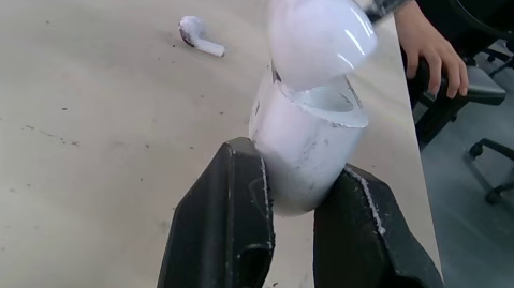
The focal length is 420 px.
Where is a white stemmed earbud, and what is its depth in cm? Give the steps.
Position in the image: (191, 27)
Edge pixels: (183, 17), (211, 53)
Size in the image = √((211 - 183)² + (53 - 17)²) = 46 px
Physical size ≈ 2.6 cm
Distance = focal length × physical size / size in the image = 420 × 2.6 / 46 = 23.7 cm
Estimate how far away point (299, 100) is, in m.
0.08
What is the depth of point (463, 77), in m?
0.70
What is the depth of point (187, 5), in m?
0.28
